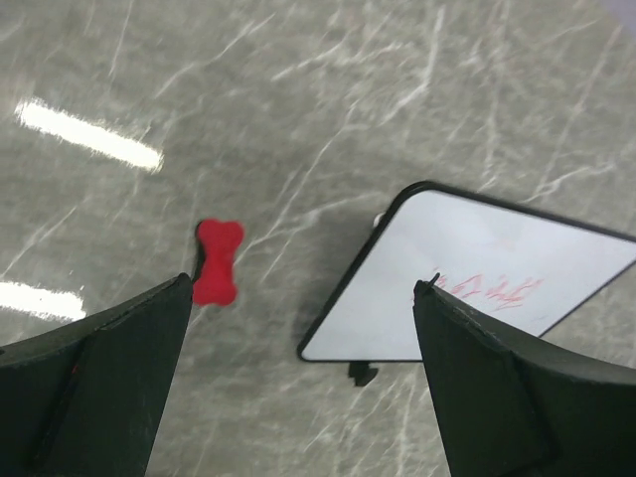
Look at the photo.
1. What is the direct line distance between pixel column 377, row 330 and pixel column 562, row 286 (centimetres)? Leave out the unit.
19.1
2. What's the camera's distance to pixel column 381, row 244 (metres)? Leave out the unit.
0.272
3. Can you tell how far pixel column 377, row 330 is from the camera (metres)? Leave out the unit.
0.354
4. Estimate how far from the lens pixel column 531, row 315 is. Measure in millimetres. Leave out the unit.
407
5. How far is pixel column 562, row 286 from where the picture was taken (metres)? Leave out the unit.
0.378
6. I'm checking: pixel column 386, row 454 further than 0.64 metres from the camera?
Nope
